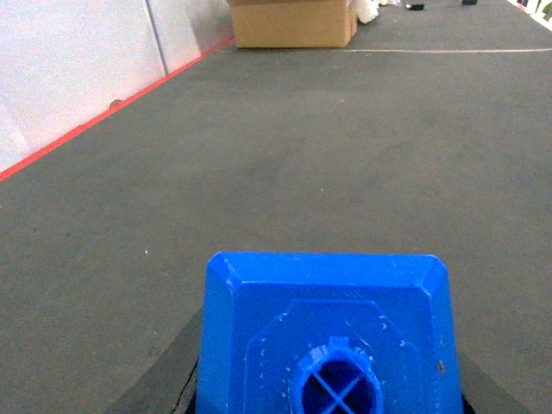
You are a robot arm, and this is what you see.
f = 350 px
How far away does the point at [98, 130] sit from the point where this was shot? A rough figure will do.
86 cm
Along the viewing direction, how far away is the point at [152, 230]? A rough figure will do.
53 cm
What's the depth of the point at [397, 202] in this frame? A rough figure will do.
54 cm
